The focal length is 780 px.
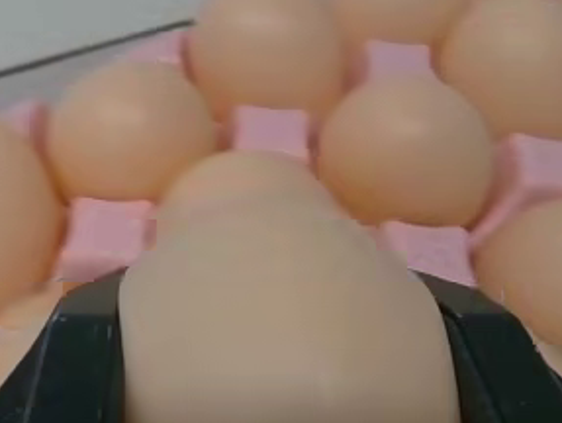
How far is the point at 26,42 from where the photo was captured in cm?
23.4

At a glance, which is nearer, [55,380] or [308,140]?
[55,380]

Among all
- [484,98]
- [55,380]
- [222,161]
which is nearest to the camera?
[55,380]

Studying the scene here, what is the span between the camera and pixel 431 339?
77mm

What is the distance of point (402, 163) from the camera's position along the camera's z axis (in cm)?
16.1

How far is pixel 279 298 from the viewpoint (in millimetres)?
74

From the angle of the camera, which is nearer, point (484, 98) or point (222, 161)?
point (222, 161)

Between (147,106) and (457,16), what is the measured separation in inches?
3.75

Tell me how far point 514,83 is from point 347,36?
0.047 meters

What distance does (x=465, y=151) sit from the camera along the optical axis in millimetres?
169

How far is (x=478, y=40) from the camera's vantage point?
0.200 meters

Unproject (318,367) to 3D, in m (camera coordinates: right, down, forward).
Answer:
(0.003, 0.014, 0.069)

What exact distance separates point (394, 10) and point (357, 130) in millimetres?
59

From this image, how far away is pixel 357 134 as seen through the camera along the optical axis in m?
0.166

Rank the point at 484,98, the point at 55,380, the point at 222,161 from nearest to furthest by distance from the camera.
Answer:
the point at 55,380 < the point at 222,161 < the point at 484,98

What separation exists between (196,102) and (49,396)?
11.4 centimetres

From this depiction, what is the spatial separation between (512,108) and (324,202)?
6.3 centimetres

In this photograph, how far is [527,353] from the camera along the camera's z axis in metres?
0.077

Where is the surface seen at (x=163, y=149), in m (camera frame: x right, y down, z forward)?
(-0.024, -0.012, 0.156)

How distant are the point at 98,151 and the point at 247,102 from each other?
44 mm

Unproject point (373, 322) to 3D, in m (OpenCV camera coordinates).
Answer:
(0.009, 0.011, 0.074)

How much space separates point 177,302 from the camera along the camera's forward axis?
2.96 inches
